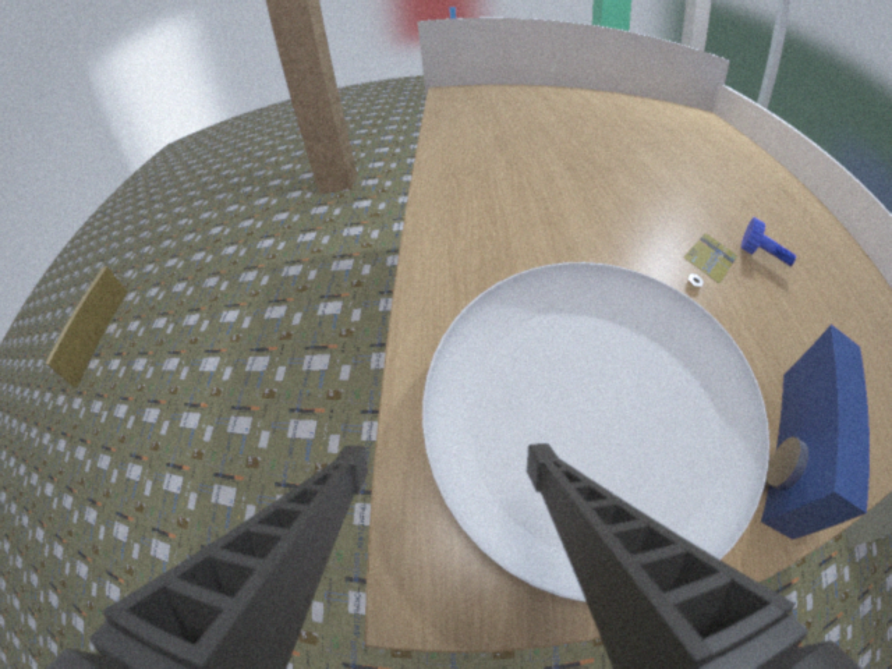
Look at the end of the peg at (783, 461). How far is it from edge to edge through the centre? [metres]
0.04
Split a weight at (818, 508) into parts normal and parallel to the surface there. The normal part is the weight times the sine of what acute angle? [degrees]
1
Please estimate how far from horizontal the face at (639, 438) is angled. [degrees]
0
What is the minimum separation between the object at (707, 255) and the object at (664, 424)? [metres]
0.10
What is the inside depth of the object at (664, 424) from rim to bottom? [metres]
0.03
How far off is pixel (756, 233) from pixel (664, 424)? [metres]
0.31
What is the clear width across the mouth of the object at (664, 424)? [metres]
0.26
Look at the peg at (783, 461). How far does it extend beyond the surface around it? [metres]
0.01
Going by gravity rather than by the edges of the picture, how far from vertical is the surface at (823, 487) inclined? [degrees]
0
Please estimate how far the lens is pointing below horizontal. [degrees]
52
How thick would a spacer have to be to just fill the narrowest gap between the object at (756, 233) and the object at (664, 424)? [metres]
0.19
